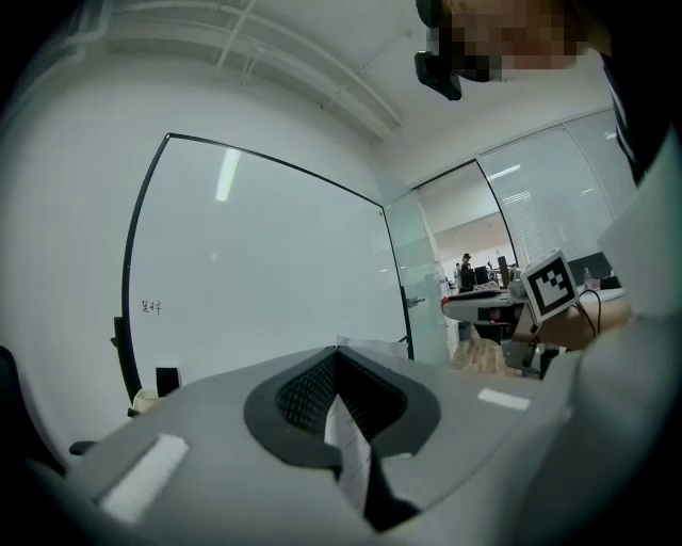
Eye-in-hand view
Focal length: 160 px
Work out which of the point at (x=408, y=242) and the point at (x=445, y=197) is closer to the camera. point at (x=408, y=242)
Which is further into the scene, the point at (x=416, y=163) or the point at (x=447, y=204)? point at (x=447, y=204)
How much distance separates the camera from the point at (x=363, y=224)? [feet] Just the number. 2.8
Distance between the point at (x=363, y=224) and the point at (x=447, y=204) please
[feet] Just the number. 8.9
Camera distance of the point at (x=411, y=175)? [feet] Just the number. 6.4
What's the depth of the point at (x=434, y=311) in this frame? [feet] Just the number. 4.6
